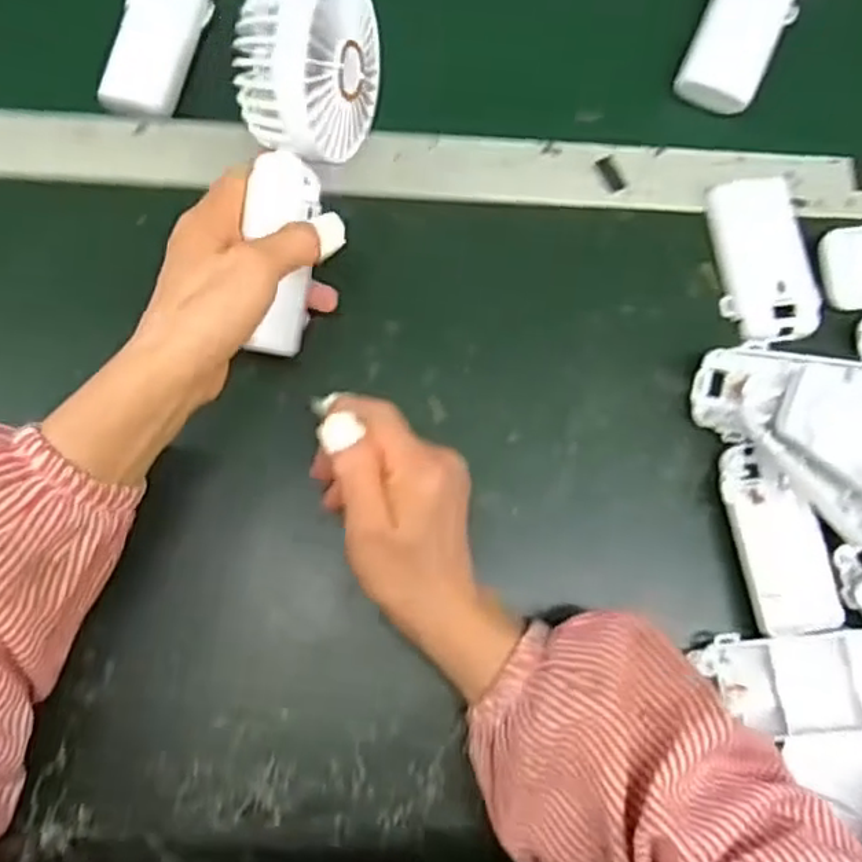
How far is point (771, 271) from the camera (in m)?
0.447
